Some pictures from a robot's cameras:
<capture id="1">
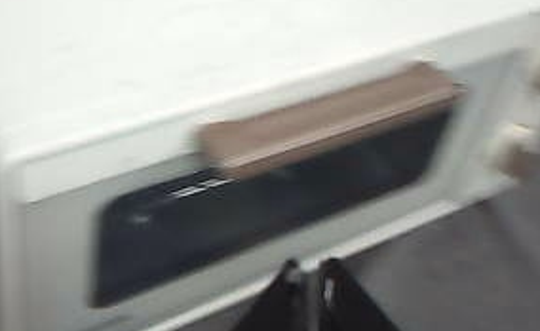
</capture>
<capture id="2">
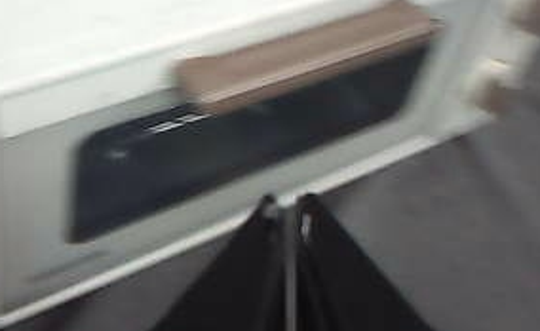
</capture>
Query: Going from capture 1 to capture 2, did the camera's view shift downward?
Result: yes
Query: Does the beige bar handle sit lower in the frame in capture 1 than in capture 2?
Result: yes
